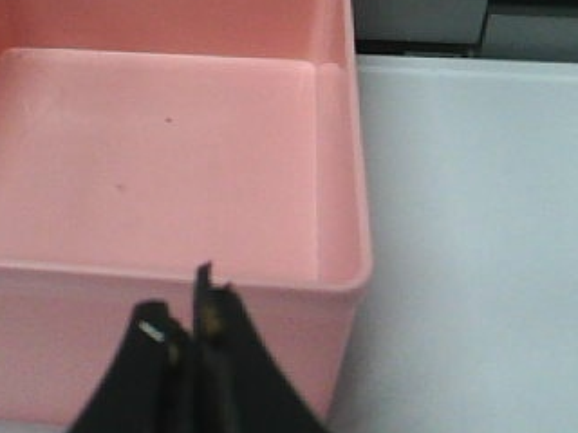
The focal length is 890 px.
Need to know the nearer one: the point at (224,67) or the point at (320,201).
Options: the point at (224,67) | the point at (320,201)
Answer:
the point at (320,201)
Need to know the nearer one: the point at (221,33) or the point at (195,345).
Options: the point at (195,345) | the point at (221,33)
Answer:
the point at (195,345)
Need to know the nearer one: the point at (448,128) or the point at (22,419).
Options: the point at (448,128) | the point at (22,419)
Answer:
the point at (22,419)
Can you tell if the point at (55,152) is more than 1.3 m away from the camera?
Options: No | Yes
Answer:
No
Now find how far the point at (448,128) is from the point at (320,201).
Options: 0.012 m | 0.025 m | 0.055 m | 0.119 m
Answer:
0.119 m
